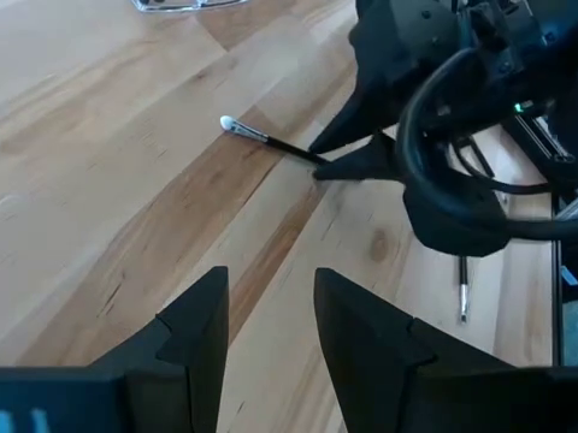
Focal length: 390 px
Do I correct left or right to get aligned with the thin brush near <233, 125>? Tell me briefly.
Confirmed: left.
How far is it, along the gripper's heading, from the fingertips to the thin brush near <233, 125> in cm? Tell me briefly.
I'd say 19.0 cm.
